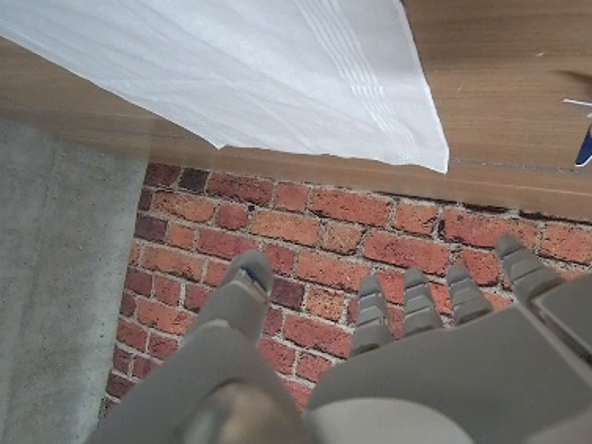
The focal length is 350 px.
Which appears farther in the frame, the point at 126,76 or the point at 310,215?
the point at 310,215

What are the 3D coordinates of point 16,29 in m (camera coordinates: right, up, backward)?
(-0.238, 0.154, -0.372)

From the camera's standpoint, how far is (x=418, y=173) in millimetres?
512

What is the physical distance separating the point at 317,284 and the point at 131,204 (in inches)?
26.05

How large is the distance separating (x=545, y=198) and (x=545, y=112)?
302 mm

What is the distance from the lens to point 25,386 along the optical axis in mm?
971

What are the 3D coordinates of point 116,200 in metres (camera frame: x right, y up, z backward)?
(-0.489, 0.052, -1.116)

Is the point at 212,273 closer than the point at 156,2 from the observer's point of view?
No

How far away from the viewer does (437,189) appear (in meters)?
0.584

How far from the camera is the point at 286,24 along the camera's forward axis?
238 millimetres

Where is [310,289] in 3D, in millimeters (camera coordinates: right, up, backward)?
(37, -141, -787)

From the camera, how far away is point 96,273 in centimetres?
108.9

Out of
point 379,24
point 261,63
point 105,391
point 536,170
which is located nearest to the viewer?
point 379,24

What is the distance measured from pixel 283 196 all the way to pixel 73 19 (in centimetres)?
55.3

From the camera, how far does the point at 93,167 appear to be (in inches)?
41.37

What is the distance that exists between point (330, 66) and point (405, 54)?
6.4 cm

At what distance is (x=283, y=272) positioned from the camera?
82.5 cm

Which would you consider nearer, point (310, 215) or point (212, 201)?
point (310, 215)

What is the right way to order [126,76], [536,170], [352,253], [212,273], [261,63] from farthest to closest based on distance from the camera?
[212,273] → [352,253] → [126,76] → [536,170] → [261,63]

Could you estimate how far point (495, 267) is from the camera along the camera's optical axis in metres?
0.604

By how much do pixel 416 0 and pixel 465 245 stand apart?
54.8cm

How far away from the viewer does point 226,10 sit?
0.796 feet

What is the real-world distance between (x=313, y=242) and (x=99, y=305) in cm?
68.2
